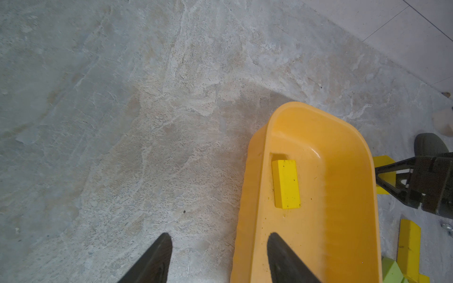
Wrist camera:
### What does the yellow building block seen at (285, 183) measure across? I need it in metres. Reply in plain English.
In reality, the yellow building block seen at (285, 183) is 0.034 m wide.

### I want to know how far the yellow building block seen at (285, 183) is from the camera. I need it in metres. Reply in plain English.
The estimated depth of the yellow building block seen at (285, 183) from the camera is 0.208 m.

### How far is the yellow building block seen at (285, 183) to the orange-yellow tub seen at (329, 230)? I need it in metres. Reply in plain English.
As the crow flies, the yellow building block seen at (285, 183) to the orange-yellow tub seen at (329, 230) is 0.094 m.

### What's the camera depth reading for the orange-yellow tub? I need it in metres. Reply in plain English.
The orange-yellow tub is at a depth of 0.222 m.

